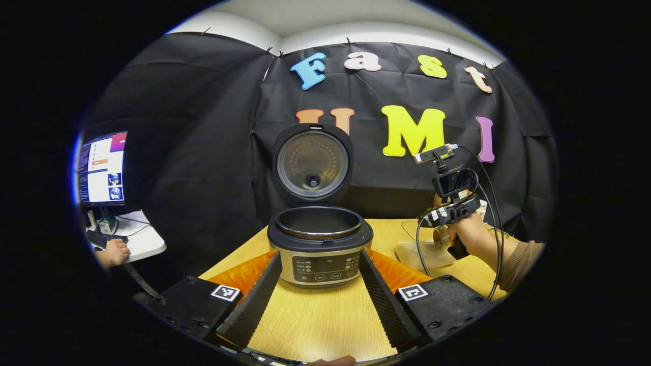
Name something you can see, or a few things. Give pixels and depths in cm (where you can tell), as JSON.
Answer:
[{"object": "monitor", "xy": [101, 168]}, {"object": "rice cooker", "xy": [319, 244], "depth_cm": 23.5}, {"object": "wooden table", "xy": [315, 320]}, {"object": "clear rice container", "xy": [424, 251]}]

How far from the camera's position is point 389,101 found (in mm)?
633

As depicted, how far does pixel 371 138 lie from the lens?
68.9 cm

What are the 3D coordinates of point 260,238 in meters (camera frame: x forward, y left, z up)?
(0.480, 0.215, -0.201)

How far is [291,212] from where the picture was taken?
1.193ft

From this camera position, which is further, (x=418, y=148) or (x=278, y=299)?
(x=418, y=148)

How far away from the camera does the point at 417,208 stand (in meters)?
0.680

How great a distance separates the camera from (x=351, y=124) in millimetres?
710

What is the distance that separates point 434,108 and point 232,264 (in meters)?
1.026

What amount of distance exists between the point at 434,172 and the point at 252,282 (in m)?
0.774

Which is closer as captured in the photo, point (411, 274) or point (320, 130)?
point (411, 274)

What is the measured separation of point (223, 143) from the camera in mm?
674

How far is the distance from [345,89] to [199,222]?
42.02 inches

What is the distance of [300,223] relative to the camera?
357mm

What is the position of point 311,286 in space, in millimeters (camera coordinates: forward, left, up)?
(235, 25, -207)

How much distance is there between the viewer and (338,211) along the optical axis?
389 mm

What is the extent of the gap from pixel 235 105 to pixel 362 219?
2.919 feet

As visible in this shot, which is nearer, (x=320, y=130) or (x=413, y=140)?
(x=320, y=130)
